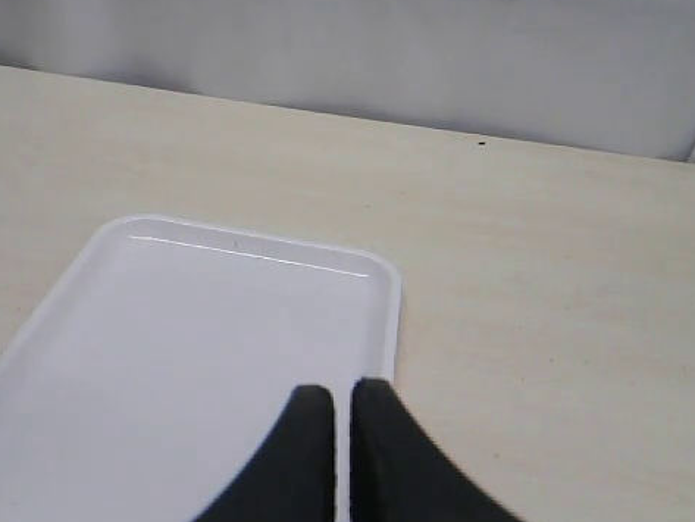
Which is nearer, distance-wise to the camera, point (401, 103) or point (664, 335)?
point (664, 335)

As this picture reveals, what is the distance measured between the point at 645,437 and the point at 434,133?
1.225ft

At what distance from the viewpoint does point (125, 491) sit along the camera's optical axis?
12.56 inches

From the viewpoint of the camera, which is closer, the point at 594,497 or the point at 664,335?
the point at 594,497

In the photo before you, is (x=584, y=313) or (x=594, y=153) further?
(x=594, y=153)

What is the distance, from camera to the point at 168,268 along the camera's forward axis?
460mm

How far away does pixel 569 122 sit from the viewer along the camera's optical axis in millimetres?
667

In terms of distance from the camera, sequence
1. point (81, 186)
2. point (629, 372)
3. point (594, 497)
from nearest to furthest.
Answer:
1. point (594, 497)
2. point (629, 372)
3. point (81, 186)

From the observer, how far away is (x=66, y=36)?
2.250 ft

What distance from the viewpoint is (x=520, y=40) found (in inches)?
24.69

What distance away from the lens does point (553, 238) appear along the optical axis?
55.3 centimetres

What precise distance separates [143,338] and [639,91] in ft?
1.567

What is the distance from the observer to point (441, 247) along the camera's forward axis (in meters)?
0.523

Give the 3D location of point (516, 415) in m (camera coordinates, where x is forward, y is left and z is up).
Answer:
(0.393, -0.090, -0.083)

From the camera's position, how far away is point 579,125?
0.668 meters

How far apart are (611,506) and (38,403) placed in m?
0.282

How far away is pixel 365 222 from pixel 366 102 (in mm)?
184

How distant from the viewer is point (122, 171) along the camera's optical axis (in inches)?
22.06

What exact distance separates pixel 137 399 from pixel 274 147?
0.313 m

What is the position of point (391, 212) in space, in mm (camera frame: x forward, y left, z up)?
(556, -34, 37)

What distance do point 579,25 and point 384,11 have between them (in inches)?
6.37

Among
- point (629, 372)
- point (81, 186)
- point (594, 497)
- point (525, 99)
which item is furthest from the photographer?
point (525, 99)

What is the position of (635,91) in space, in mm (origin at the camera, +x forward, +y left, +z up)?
(644, -248, 146)
